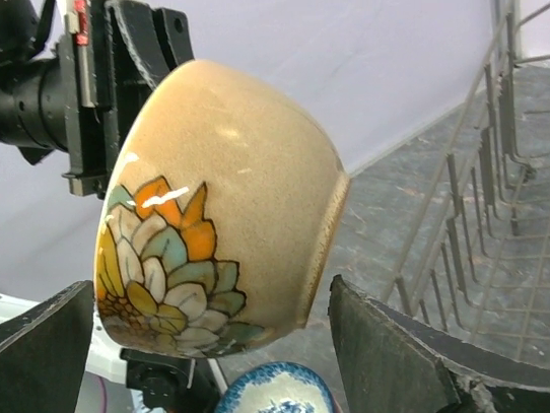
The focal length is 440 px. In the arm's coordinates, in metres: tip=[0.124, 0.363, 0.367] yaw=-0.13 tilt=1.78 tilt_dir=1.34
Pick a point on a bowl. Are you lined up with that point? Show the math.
Bowl: at (228, 185)
Where the gripper would land if lowered vertically: below the image
Offset right in the image: about 0.023 m
Offset up in the image: about -0.004 m
Image right, in the arm's axes = (cos(yaw), sin(yaw)) = (cos(-0.13), sin(-0.13)) = (0.992, -0.130)
Image up, in the arm's axes = (-sin(yaw), cos(yaw)) = (0.130, 0.992)
Move = offset right * image right + offset up * image up = 0.023 * (0.992, -0.130) + (-0.004) * (0.130, 0.992) = (0.022, -0.007) m
Goal = tip + move = (0.124, 0.363) + (0.022, -0.007) = (0.146, 0.356) m
Length of the move = sqrt(0.022^2 + (-0.007)^2) = 0.023 m
Lined up (within 0.02 m)? 0.023 >= 0.02, so no
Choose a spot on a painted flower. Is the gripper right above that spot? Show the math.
Painted flower: at (168, 296)
Where the gripper would land if lowered vertically: below the image
Offset right in the image: about -0.005 m
Offset up in the image: about -0.019 m (measured parallel to the ground, though from here the point appears above the landing spot)
Image right, in the arm's axes = (cos(yaw), sin(yaw)) = (cos(-0.13), sin(-0.13)) = (0.992, -0.130)
Image up, in the arm's axes = (-sin(yaw), cos(yaw)) = (0.130, 0.992)
Move = offset right * image right + offset up * image up = -0.005 * (0.992, -0.130) + (-0.019) * (0.130, 0.992) = (-0.007, -0.018) m
Goal = tip + move = (0.124, 0.363) + (-0.007, -0.018) = (0.117, 0.345) m
Length of the move = sqrt((-0.007)^2 + (-0.018)^2) = 0.019 m
Lined up (within 0.02 m)? 0.019 < 0.02, so yes
